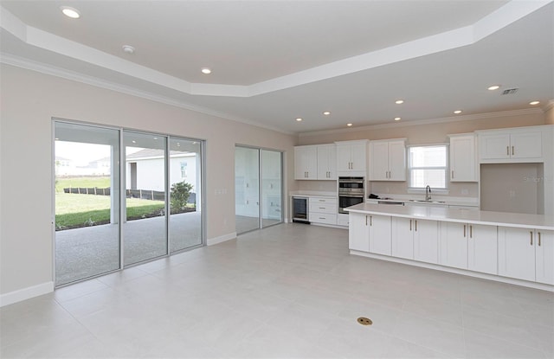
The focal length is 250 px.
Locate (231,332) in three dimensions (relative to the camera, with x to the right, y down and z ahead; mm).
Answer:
(-421, 1420, 2326)

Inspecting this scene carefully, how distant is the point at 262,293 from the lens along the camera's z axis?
309 centimetres

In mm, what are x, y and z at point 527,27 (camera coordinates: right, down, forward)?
(2342, -1424, 2346)

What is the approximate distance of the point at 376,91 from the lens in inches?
160

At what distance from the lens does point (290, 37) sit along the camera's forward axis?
112 inches

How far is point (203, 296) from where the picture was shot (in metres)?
3.03

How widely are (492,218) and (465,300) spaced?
129 centimetres

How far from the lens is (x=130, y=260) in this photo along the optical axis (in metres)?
4.10

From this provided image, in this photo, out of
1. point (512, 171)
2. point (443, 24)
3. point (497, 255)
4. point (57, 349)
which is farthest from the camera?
point (512, 171)

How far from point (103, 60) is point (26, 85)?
2.95 ft

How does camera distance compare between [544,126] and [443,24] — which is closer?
[443,24]

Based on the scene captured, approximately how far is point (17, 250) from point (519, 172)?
8570 mm

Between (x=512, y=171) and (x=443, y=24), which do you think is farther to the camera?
(x=512, y=171)

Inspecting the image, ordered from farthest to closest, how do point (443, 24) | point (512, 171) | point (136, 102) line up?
point (512, 171) > point (136, 102) > point (443, 24)

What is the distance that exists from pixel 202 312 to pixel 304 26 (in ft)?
10.5

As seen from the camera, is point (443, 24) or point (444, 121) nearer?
point (443, 24)

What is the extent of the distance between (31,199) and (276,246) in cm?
379

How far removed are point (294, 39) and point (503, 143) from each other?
4882 millimetres

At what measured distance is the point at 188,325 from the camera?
2.43 m

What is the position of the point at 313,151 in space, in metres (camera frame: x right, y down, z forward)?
(1.12, -0.84, 7.64)

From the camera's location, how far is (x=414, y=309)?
8.89 feet

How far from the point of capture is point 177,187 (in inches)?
189

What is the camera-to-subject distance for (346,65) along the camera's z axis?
3.38 metres
